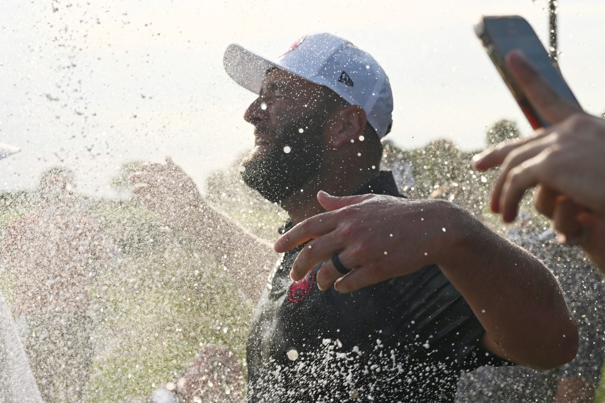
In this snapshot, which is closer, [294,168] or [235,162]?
[294,168]

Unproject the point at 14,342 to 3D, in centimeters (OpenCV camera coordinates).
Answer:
(-176, 86, 362)

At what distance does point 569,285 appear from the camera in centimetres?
369

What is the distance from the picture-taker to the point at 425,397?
2.13 meters

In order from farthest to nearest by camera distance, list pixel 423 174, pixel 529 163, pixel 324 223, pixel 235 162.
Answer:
1. pixel 423 174
2. pixel 235 162
3. pixel 324 223
4. pixel 529 163

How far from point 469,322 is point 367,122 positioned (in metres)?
1.35

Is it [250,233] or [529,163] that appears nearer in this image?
[529,163]

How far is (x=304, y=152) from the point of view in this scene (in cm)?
290

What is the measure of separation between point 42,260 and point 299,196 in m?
2.29

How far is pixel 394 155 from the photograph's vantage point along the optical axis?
20.8 feet

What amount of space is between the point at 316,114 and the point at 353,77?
0.92 feet

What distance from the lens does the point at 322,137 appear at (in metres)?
2.95

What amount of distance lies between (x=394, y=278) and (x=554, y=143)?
130 cm

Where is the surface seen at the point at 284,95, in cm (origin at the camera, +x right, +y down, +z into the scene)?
(-9, -55, 305)

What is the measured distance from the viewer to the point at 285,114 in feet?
9.78

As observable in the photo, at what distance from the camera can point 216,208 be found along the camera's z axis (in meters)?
3.44

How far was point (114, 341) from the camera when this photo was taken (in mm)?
4141

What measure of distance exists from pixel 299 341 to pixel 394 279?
422 millimetres

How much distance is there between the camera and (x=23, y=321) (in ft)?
12.7

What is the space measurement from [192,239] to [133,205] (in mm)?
409

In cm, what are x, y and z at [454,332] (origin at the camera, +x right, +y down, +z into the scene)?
(52, 45, 202)

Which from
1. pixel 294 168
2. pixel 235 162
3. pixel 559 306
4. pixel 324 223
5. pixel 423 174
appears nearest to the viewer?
pixel 324 223

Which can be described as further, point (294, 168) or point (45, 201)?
point (45, 201)
